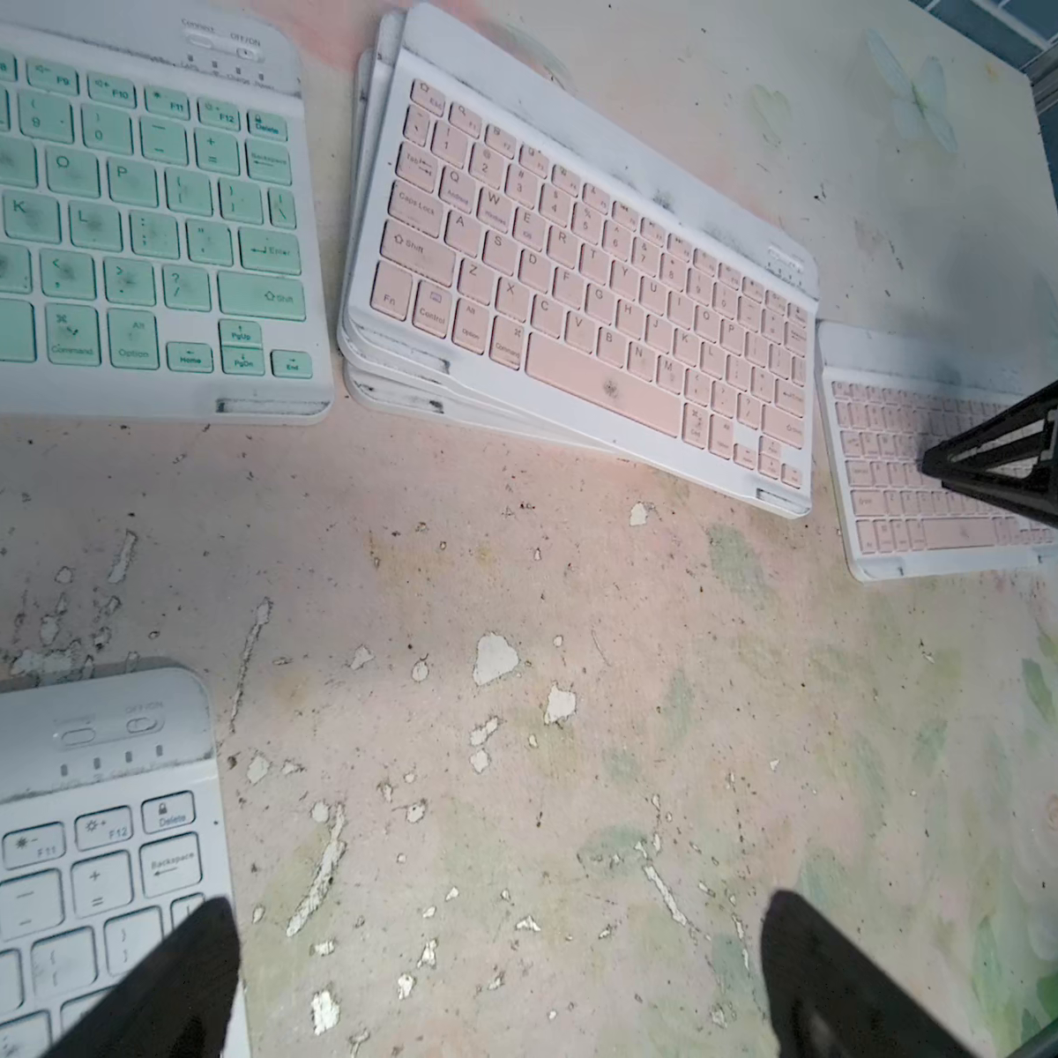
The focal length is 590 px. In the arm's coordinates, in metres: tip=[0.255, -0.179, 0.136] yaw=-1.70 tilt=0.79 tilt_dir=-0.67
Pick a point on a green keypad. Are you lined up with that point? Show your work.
Green keypad: at (74, 336)
Where the gripper would land if lowered vertically: (341, 770)
Gap right in the picture ≈ -0.089 m
Gap up in the picture ≈ 0.130 m
Picture right, in the arm's axes = (cos(yaw), sin(yaw)) = (cos(-1.70), sin(-1.70)) = (-0.129, -0.992)
Picture up, in the arm's axes = (-sin(yaw), cos(yaw)) = (0.992, -0.129)
Move = gap right × picture right + gap up × picture up = -0.089 × (-0.129, -0.992) + 0.130 × (0.992, -0.129) = (0.140, 0.072) m
Goal = tip + move = (0.255, -0.179) + (0.140, 0.072) = (0.395, -0.107) m
Distance to move = √(0.140² + 0.072²) = 0.157 m
Lined up (within 0.02 m)? 0.157 ≥ 0.02, so no
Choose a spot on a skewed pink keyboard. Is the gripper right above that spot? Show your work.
Skewed pink keyboard: at (527, 270)
Where the gripper would land if lowered vertically: (341, 770)
Gap right in the picture ≈ 0.062 m
Gap up in the picture ≈ 0.184 m
Picture right, in the arm's axes = (cos(yaw), sin(yaw)) = (cos(-1.70), sin(-1.70)) = (-0.129, -0.992)
Picture up, in the arm's axes = (-sin(yaw), cos(yaw)) = (0.992, -0.129)
Move = gap right × picture right + gap up × picture up = 0.062 × (-0.129, -0.992) + 0.184 × (0.992, -0.129) = (0.175, -0.085) m
Goal = tip + move = (0.255, -0.179) + (0.175, -0.085) = (0.430, -0.264) m
Distance to move = √(0.175² + (-0.085)²) = 0.195 m
Lined up (within 0.02 m)? 0.195 ≥ 0.02, so no
